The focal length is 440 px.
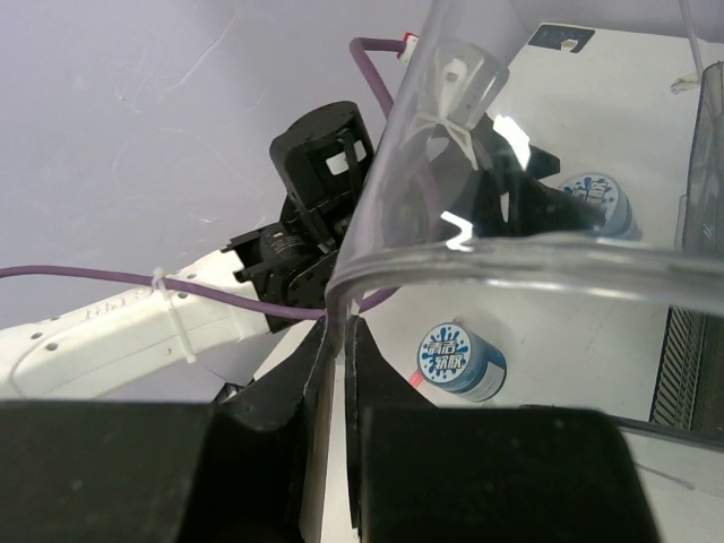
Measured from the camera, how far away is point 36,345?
11.31 inches

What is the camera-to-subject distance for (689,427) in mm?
332

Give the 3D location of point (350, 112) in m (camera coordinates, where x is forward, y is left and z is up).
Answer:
(0.309, 0.009, 0.116)

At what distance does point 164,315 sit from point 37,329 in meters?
0.084

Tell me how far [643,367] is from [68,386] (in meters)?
0.443

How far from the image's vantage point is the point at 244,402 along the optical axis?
0.079 metres

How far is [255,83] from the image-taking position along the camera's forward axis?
54.7 cm

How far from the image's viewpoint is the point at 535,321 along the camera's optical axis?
1.481 feet

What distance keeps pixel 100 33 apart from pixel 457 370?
0.498 meters

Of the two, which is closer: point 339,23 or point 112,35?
point 112,35

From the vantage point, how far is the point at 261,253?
358mm

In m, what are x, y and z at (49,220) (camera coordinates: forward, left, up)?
(0.518, 0.370, 0.069)

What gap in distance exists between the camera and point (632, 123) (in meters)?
0.465

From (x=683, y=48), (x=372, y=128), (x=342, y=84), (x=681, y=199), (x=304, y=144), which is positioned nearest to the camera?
(x=304, y=144)

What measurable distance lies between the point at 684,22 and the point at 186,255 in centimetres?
65.1

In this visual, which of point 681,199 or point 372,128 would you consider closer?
point 681,199

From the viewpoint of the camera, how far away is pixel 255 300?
0.342m
